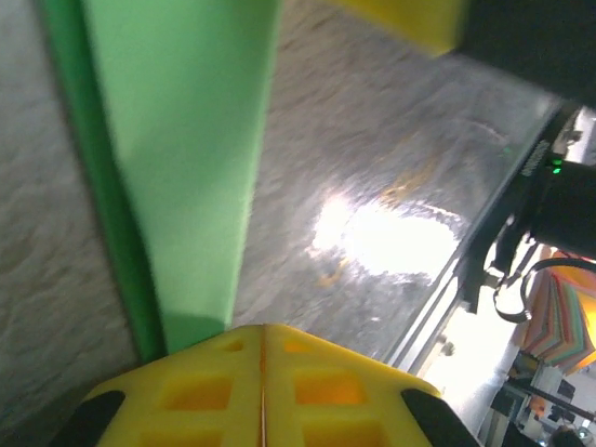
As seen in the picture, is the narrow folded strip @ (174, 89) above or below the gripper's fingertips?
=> Above
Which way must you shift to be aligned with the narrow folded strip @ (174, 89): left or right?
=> Left
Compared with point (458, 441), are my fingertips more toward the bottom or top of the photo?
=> Top
